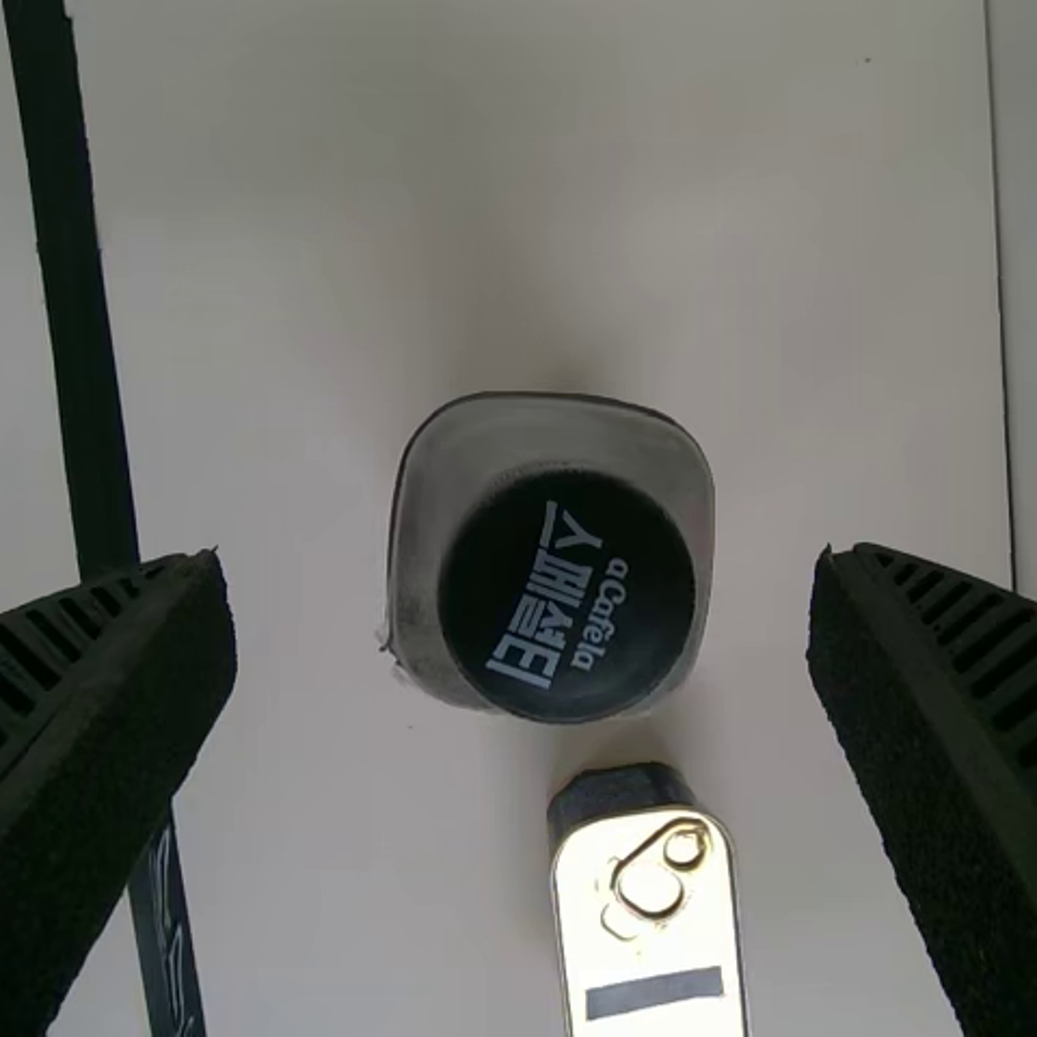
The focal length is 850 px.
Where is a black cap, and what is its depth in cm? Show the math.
Position in the image: (569, 584)
Endpoints: (439, 597), (694, 597)
Size in the image = 694 - 439 = 255 px
Real size ≈ 3.8 cm
Depth = focal length * real size / size in the image = 850 * 3.8 / 255 = 12.7 cm
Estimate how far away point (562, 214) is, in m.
0.281
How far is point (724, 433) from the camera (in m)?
0.291
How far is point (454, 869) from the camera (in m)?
0.296
